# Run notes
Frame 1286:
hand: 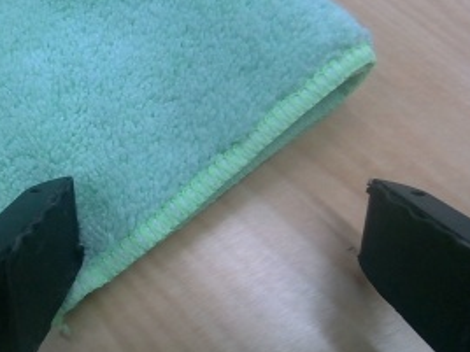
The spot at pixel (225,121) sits 4 in from the camera.
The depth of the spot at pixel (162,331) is 4 in.
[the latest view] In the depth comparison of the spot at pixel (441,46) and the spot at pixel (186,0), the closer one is the spot at pixel (186,0).
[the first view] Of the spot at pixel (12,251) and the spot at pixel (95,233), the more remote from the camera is the spot at pixel (95,233).
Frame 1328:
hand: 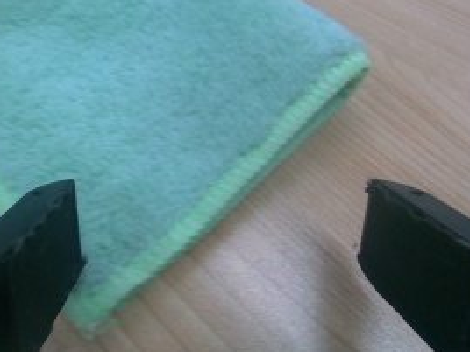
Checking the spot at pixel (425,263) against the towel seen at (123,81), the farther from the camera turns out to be the towel seen at (123,81).
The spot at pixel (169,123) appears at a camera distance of 4 in.
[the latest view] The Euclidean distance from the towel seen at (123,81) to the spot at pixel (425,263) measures 4 in.
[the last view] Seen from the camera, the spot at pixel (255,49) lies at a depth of 4 in.
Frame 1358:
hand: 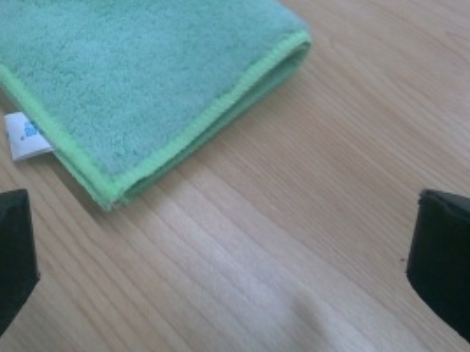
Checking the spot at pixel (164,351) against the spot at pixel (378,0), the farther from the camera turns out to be the spot at pixel (378,0).
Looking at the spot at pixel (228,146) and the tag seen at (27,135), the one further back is the spot at pixel (228,146).
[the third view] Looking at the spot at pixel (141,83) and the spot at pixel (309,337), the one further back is the spot at pixel (141,83).
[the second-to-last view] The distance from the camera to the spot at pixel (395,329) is 4 in.
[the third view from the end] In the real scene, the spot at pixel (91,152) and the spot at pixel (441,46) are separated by 5 in, point to point.
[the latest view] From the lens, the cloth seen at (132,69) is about 6 in away.
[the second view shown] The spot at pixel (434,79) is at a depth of 6 in.
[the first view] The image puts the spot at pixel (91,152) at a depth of 4 in.
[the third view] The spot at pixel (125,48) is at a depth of 7 in.
